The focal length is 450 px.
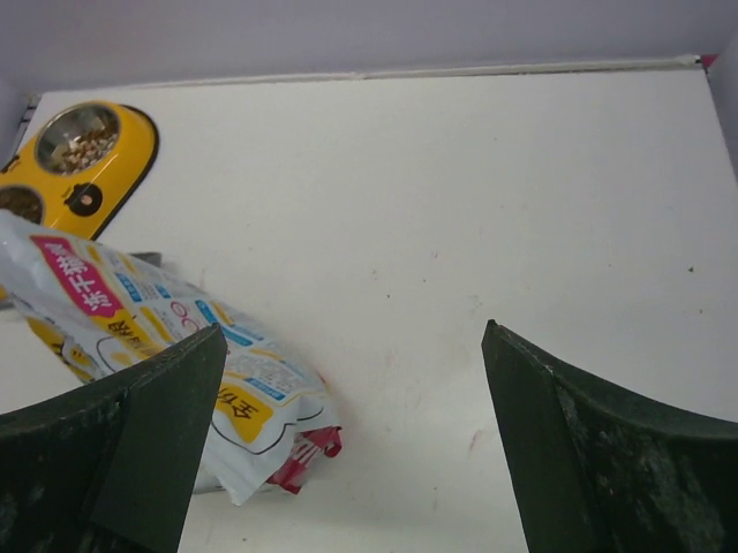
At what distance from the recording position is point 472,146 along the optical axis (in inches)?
25.98

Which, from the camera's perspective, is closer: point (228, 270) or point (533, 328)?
point (533, 328)

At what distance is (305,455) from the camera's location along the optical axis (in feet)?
1.414

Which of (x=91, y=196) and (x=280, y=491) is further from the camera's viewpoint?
(x=91, y=196)

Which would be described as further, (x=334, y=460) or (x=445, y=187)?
(x=445, y=187)

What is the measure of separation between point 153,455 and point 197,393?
0.026 metres

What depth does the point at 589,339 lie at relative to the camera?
0.533 m

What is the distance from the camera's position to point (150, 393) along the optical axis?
100 millimetres

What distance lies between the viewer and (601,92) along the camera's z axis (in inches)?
26.50

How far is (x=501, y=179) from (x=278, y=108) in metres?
0.375

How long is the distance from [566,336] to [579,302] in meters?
0.048

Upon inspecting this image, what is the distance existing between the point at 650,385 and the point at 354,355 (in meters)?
0.341

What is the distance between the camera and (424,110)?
27.49 inches

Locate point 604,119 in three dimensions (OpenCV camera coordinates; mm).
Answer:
(339, -233, 653)

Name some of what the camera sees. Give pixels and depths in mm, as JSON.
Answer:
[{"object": "pouch", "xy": [240, 383], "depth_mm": 331}]

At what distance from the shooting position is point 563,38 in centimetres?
67.8

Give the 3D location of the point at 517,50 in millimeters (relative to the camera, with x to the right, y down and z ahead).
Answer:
(226, -358, 701)

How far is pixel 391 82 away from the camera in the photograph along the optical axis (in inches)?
28.70
